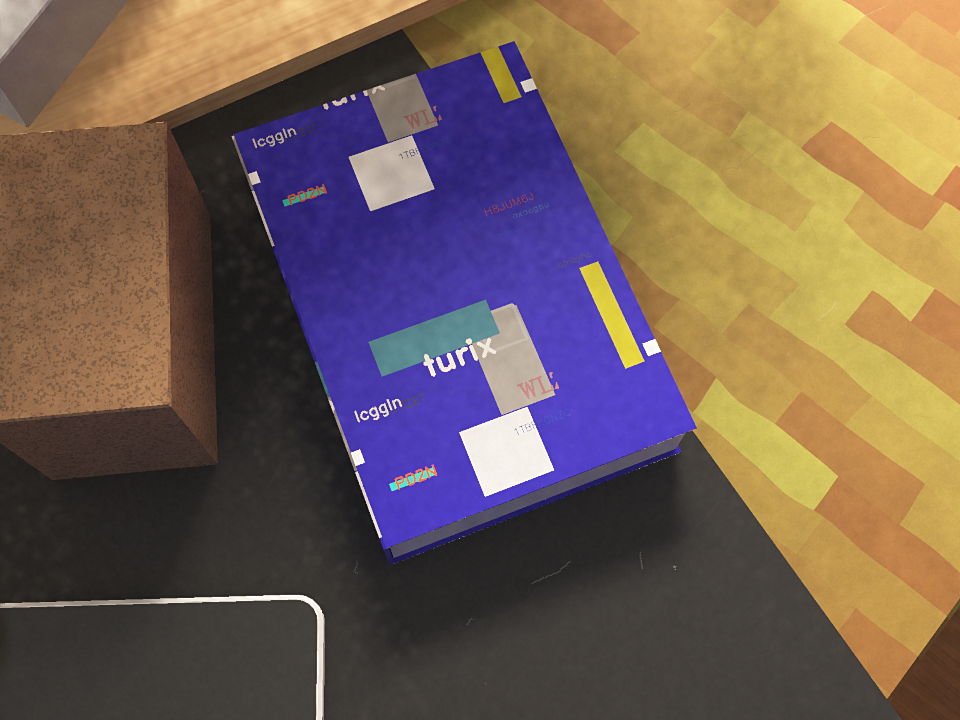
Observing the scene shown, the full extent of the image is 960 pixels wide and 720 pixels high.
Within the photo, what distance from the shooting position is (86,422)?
15.76 inches

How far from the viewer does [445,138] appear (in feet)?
1.57

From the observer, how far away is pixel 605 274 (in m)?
0.46

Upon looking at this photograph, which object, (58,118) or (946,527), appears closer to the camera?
(946,527)

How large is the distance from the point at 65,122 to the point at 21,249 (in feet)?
0.37

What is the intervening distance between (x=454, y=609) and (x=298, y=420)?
98 millimetres

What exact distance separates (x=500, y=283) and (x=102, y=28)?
216mm

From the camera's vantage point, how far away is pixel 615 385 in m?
0.44

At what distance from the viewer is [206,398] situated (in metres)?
0.46

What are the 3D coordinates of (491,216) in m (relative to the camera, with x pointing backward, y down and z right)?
(-0.466, -0.057, 0.005)

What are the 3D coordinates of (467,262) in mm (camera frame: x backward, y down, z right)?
(-459, -38, -5)

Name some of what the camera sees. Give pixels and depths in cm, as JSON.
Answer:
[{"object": "box", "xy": [105, 303], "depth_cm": 40.5}]

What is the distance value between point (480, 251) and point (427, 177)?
3.9 centimetres

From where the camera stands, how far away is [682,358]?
0.48m

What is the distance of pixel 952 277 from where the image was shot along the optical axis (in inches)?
19.63

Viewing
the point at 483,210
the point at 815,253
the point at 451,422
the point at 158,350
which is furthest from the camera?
the point at 815,253

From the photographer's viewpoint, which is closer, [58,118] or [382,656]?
[382,656]

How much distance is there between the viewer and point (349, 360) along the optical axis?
445 mm
